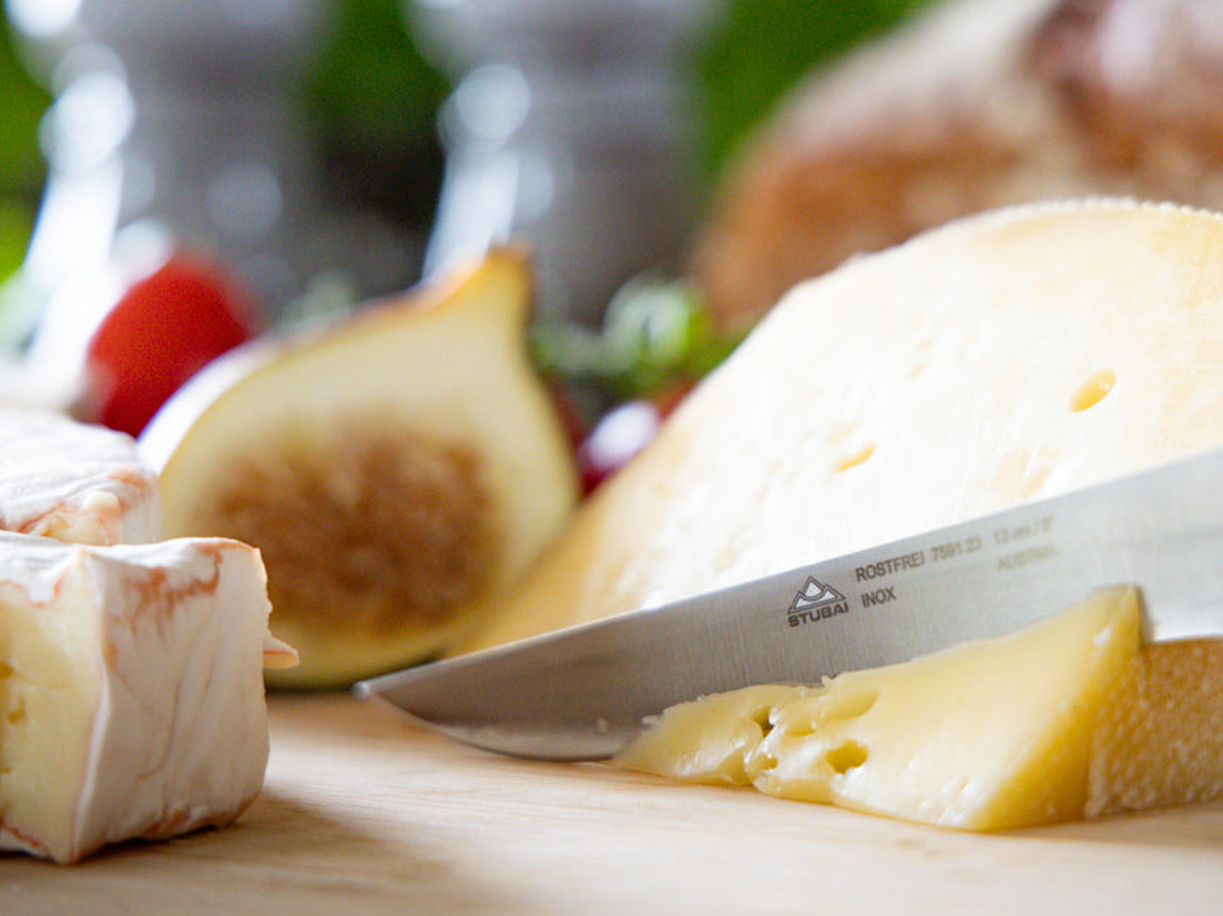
Any idea how wide the halved fig is? Around 51 millimetres.
distance camera the halved fig Around 383 millimetres.
When you look at this picture and think about how far things are from the camera, which would you say is nearer, the cherry tomato at 162,339 or the pepper mill at 172,82? The cherry tomato.
